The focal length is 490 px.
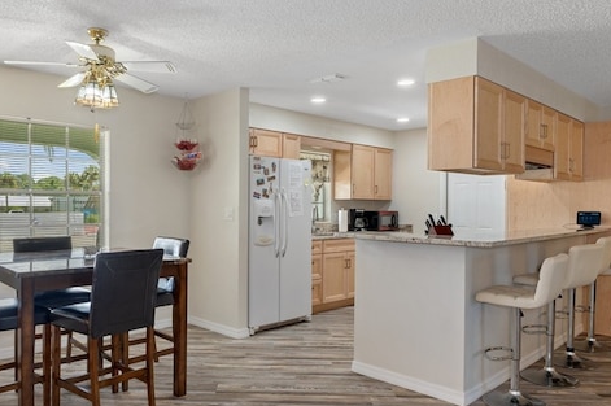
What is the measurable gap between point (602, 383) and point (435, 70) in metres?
2.48

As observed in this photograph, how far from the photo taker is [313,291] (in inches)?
218

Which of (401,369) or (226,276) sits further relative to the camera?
(226,276)

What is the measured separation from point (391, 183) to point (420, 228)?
31.2 inches

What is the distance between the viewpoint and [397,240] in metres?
3.28

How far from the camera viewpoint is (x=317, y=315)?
216 inches

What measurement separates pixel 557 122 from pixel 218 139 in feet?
10.1

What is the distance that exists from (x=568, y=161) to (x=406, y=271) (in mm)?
2483

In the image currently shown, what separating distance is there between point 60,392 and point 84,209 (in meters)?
1.81

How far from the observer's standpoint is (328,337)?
15.0 feet

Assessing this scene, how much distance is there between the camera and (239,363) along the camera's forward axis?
12.3ft

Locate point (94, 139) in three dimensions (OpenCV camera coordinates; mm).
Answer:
(-1941, -583, 4324)

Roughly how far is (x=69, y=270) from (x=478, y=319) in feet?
8.25

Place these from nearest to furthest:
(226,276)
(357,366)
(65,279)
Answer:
(65,279) < (357,366) < (226,276)

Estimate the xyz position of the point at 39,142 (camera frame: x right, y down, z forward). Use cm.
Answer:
(-227, -52, 398)

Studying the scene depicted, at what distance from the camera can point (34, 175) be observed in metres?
3.97

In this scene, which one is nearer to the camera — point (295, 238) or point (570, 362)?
point (570, 362)

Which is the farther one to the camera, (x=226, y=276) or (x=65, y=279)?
(x=226, y=276)

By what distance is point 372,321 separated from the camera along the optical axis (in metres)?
3.56

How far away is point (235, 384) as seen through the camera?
3.29m

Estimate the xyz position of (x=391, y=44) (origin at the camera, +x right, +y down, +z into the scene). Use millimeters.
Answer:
(579, -1081, 3417)

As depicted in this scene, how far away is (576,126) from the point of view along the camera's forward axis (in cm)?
502

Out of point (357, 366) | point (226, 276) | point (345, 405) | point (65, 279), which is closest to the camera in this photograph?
point (65, 279)
